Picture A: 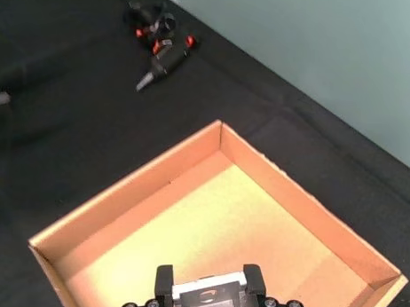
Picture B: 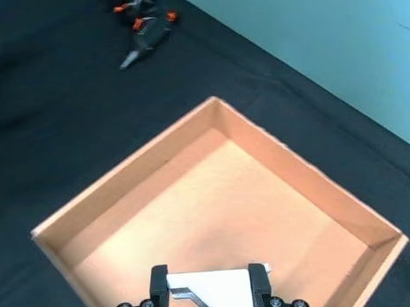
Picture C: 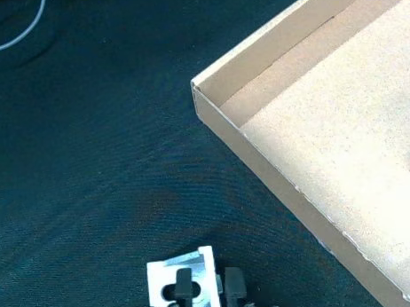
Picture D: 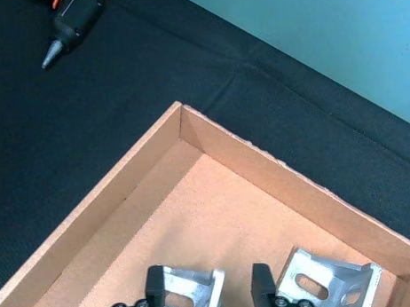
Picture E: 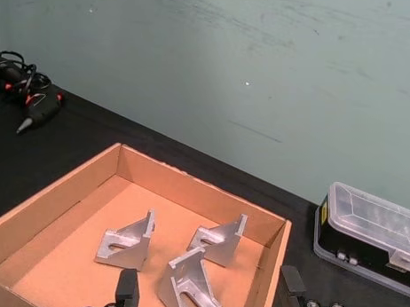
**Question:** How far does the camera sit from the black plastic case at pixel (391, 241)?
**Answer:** 35.1 cm

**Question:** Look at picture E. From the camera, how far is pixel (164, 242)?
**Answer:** 32.5 cm

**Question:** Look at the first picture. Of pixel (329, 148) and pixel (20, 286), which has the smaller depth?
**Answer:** Pixel (20, 286)

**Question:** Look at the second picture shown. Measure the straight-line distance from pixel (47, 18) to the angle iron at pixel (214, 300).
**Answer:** 44.7 cm

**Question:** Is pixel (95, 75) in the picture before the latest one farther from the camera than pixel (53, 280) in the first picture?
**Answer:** Yes

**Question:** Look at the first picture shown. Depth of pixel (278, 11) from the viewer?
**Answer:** 76.6 cm

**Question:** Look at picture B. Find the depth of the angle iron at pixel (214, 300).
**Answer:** 14.6 cm

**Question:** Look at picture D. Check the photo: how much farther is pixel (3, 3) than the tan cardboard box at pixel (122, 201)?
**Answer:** 8.4 cm

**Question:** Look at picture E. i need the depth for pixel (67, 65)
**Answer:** 87.5 cm

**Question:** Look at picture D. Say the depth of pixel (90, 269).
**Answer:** 21.6 cm

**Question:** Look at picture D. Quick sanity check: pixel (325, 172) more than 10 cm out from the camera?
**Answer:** Yes

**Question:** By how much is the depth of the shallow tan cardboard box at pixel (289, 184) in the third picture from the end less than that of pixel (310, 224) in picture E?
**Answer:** 23.9 cm

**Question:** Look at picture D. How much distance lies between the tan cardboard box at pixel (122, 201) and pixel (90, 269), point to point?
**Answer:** 4.9 cm

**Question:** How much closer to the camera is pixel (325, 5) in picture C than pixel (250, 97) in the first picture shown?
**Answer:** 17.2 cm

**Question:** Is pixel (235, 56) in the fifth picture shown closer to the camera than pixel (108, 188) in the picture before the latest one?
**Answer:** No

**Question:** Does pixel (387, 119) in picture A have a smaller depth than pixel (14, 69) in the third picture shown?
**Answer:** No

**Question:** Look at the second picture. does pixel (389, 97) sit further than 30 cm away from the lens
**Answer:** Yes

